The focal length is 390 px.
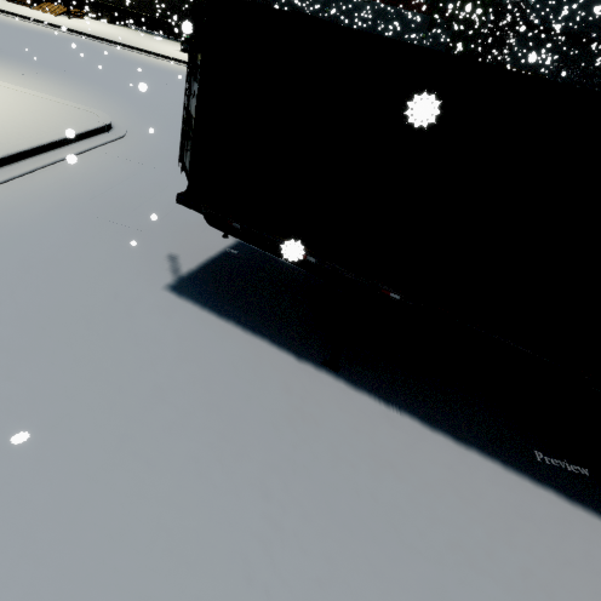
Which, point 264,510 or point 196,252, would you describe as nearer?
point 264,510

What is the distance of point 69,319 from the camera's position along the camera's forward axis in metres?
4.57

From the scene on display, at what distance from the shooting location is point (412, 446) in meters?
4.54

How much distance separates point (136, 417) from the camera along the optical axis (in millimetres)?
3819

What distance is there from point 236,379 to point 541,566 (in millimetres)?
3393

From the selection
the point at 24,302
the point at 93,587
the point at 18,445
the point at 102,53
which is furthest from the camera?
the point at 102,53

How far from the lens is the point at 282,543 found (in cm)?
334

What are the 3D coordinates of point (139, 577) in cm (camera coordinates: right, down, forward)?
(-119, 203, 285)

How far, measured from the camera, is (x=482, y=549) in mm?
3819

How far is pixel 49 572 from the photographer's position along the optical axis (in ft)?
8.87

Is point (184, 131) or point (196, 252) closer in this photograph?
point (184, 131)

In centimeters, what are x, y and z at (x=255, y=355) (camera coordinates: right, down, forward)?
(-61, 70, 498)

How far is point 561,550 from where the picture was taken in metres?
4.07

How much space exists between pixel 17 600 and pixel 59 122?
10129 millimetres

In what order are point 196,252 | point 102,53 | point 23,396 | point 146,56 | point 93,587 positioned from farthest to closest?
point 146,56
point 102,53
point 196,252
point 23,396
point 93,587

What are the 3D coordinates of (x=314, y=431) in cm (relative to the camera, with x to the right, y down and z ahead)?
(13, 142, 432)

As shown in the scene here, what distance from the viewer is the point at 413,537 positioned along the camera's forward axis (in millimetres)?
3731

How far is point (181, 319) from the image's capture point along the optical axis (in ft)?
16.8

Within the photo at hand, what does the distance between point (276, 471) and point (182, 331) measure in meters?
2.13

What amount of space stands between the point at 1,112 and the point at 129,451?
9.76 meters

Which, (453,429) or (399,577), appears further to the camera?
(453,429)

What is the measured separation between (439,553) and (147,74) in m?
21.7

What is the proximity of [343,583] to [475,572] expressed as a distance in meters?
1.25
